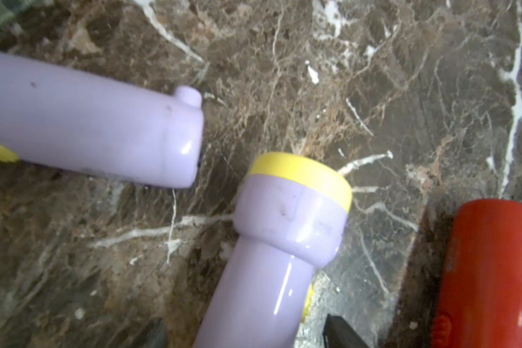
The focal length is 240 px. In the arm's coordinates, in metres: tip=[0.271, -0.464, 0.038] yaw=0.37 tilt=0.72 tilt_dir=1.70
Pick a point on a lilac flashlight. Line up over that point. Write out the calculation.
Lilac flashlight: at (276, 259)
Going straight down, the gripper lands at: (245, 330)
Error right in the image: about 0.008 m
Error up in the image: about 0.026 m
Image right, in the arm's axes = (cos(yaw), sin(yaw)) = (cos(0.37), sin(0.37)) = (0.932, 0.362)
Image up, in the arm's axes = (-sin(yaw), cos(yaw)) = (-0.362, 0.932)
Move = error right * image right + error up * image up = 0.008 * (0.932, 0.362) + 0.026 * (-0.362, 0.932) = (-0.002, 0.027) m
New position = tip + move = (0.271, -0.464) + (-0.002, 0.027) = (0.269, -0.437) m
Length of the move = sqrt((-0.002)^2 + 0.027^2) = 0.027 m
Lined up to begin with (within 0.02 m)? 0.027 >= 0.02, so no
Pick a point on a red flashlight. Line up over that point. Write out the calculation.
Red flashlight: at (489, 296)
Going straight down, the gripper lands at: (245, 330)
Error right in the image: about 0.116 m
Error up in the image: about 0.010 m
Image right, in the arm's axes = (cos(yaw), sin(yaw)) = (cos(0.37), sin(0.37)) = (0.932, 0.362)
Image up, in the arm's axes = (-sin(yaw), cos(yaw)) = (-0.362, 0.932)
Move = error right * image right + error up * image up = 0.116 * (0.932, 0.362) + 0.010 * (-0.362, 0.932) = (0.104, 0.051) m
New position = tip + move = (0.271, -0.464) + (0.104, 0.051) = (0.375, -0.413) m
Length of the move = sqrt(0.104^2 + 0.051^2) = 0.116 m
Lined up to begin with (within 0.02 m)? 0.116 >= 0.02, so no
